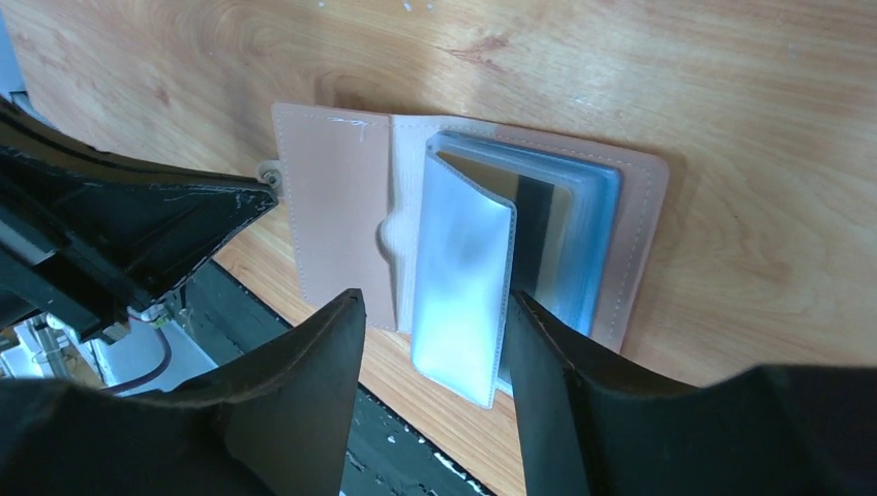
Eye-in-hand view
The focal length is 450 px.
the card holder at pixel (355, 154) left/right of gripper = left
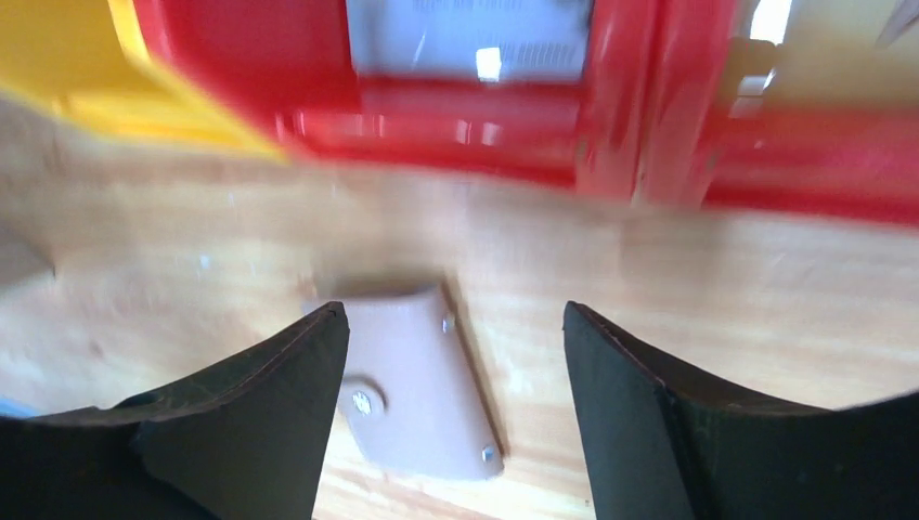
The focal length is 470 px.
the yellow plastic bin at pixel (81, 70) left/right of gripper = left
